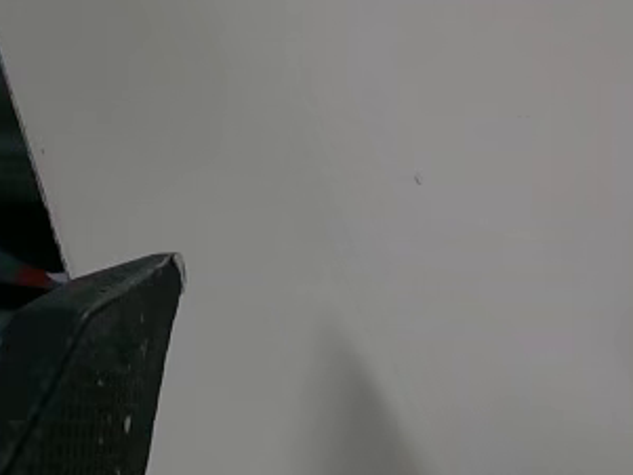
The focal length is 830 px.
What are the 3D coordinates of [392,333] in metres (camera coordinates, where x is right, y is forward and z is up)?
(0.013, 0.137, -0.016)

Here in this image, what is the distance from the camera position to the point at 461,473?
126 millimetres

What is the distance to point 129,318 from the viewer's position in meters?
0.083

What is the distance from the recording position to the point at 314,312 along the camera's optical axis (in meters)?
0.140

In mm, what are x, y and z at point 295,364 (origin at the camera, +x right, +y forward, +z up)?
(-3, 137, -20)

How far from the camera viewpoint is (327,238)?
0.147 meters

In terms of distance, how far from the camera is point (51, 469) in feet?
0.228

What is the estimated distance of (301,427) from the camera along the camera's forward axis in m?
0.133

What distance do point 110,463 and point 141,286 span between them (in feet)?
0.059

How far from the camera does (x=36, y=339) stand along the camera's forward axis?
74mm

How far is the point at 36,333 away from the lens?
2.93 inches

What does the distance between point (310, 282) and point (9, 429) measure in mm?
81

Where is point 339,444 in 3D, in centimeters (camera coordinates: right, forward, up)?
(0.4, 13.1, -3.2)

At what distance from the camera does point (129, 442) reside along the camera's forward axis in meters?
0.086
